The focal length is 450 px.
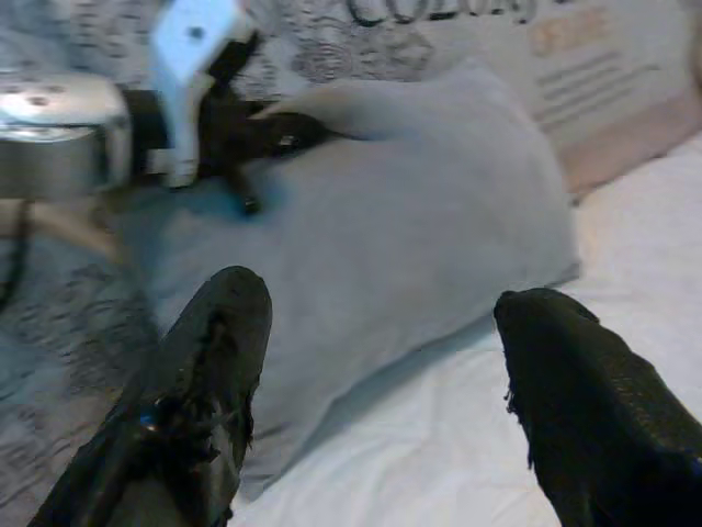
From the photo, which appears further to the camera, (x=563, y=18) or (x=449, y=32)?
(x=563, y=18)

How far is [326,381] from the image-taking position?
0.29 metres

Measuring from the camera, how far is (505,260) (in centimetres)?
36.8

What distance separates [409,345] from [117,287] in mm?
220

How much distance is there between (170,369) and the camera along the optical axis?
63 millimetres

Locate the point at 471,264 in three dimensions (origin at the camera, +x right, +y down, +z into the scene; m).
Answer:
(0.094, 0.005, 0.344)

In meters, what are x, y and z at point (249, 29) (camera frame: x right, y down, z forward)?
(-0.048, -0.111, 0.217)

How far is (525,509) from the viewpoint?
0.858 ft

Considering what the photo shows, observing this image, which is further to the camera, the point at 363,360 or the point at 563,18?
the point at 563,18

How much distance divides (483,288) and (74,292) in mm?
299

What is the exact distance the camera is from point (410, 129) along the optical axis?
0.33m

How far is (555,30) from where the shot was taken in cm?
56.1

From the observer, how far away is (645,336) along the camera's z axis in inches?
14.69

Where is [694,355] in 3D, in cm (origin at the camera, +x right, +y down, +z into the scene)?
(27.3, 7.6, 35.1)

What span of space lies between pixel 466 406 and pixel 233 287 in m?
0.29

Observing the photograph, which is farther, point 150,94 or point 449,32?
point 449,32

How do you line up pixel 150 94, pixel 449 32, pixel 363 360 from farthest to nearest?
pixel 449 32, pixel 363 360, pixel 150 94

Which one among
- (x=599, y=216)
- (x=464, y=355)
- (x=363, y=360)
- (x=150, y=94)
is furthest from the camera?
(x=599, y=216)

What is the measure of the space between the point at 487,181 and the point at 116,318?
30.1cm

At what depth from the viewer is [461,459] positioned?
0.975 feet

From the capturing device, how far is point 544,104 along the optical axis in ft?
1.87

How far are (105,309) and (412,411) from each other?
23.8cm

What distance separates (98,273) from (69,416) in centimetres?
9.8
